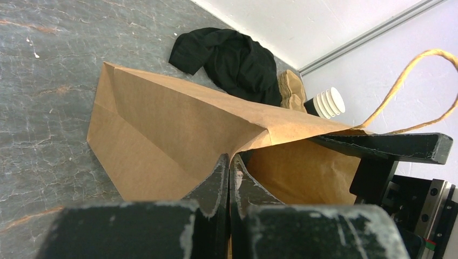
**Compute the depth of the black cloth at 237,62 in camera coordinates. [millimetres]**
598 millimetres.

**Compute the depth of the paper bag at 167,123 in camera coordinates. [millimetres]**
193 millimetres.

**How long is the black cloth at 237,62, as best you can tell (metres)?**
0.285 metres.

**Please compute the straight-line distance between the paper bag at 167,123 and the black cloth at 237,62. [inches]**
17.5 inches.

